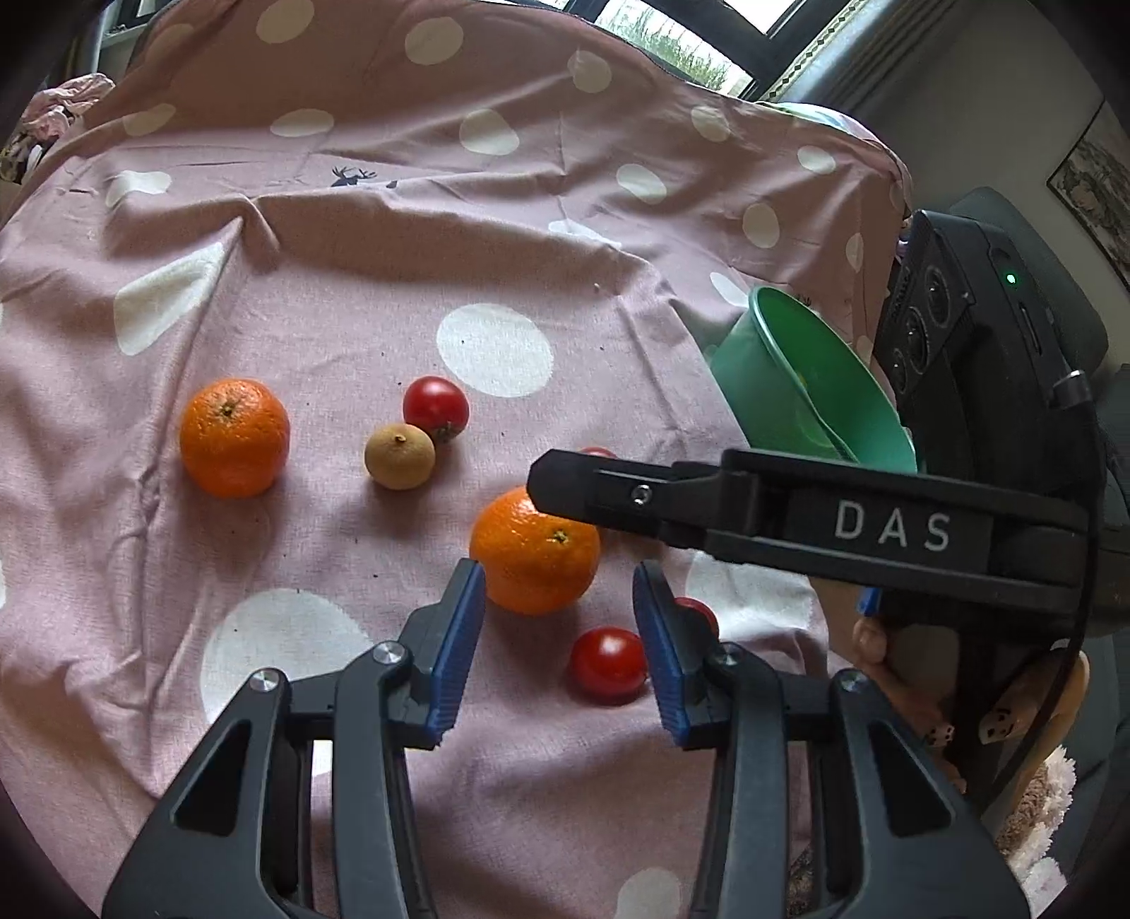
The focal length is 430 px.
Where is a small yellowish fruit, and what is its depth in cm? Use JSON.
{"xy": [397, 451], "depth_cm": 14.8}
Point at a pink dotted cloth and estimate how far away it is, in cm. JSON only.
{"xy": [335, 202], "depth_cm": 19.2}
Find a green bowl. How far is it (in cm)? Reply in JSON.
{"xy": [798, 390], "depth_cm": 19.8}
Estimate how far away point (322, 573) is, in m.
0.132
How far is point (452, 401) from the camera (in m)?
0.172
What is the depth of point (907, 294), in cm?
10.6
